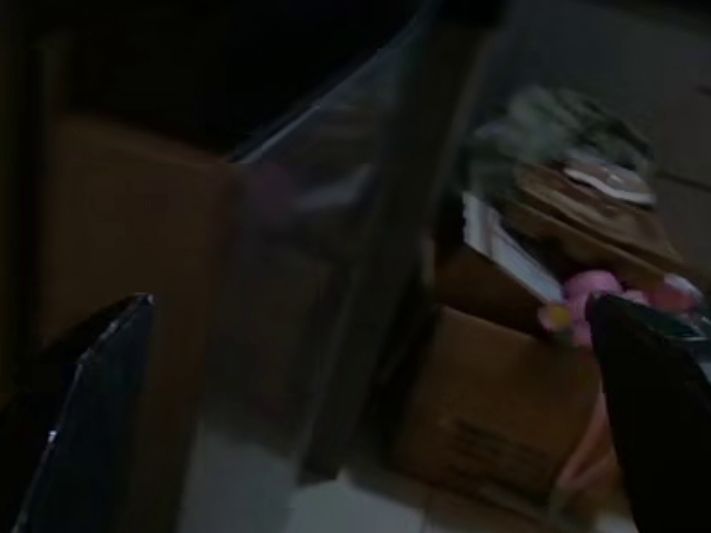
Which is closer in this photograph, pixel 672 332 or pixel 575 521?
pixel 672 332

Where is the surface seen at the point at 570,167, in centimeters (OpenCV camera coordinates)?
(32.9, -15.2, 113.2)

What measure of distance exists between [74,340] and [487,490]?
43.88 inches

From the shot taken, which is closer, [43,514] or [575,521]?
[43,514]

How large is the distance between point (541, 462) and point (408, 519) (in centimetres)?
21.4

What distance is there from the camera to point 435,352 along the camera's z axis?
1010mm

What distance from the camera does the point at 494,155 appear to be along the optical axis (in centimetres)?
116.0

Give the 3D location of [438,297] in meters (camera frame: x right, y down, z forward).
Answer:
(0.111, 0.040, 0.989)

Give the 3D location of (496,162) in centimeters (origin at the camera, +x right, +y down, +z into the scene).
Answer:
(22.0, -16.4, 115.0)

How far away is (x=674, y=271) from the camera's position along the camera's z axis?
1006 mm

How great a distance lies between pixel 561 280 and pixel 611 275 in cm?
6.5

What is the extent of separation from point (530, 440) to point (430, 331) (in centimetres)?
21.8

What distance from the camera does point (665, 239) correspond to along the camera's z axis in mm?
1048

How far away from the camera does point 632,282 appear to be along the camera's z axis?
3.244 feet

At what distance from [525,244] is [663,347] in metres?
0.92

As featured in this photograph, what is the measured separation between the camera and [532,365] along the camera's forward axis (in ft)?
3.23

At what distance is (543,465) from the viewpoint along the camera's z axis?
42.05 inches

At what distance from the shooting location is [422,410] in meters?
1.07

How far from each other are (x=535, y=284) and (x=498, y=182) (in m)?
0.21

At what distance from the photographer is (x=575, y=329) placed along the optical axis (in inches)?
36.53
